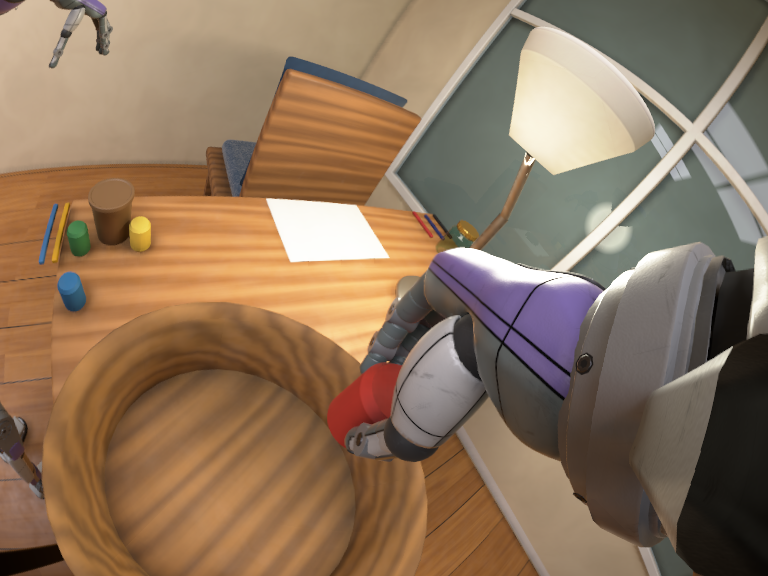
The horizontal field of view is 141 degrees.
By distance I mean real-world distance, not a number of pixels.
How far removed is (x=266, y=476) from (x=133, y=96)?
6.368ft

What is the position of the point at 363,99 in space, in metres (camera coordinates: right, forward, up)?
(-0.057, 0.754, 0.523)

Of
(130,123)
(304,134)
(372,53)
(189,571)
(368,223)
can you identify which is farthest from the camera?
(372,53)

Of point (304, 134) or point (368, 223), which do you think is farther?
point (368, 223)

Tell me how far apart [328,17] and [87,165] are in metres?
1.712

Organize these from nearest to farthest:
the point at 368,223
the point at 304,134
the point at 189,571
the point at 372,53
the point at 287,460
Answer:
the point at 189,571 < the point at 287,460 < the point at 304,134 < the point at 368,223 < the point at 372,53

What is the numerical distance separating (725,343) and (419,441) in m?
0.092

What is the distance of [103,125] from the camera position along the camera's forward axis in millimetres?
1087

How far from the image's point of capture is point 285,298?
59.4 cm

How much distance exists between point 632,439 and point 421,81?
5.983 feet

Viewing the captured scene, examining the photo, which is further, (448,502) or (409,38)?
(409,38)

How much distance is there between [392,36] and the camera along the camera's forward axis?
1.536 meters

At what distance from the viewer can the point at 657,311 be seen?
0.034 metres

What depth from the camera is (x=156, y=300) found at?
0.435 metres

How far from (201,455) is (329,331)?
33.8cm

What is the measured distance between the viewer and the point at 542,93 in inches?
13.01

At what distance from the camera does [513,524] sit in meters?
1.224

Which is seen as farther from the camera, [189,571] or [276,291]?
[276,291]

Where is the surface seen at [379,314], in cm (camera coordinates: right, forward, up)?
(-1.0, 70.5, -6.0)

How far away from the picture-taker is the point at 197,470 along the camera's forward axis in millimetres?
315

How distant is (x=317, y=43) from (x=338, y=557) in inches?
85.72

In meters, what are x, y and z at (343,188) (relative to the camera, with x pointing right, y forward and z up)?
(-0.139, 1.025, 0.341)

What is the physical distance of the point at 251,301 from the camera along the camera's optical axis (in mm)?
547
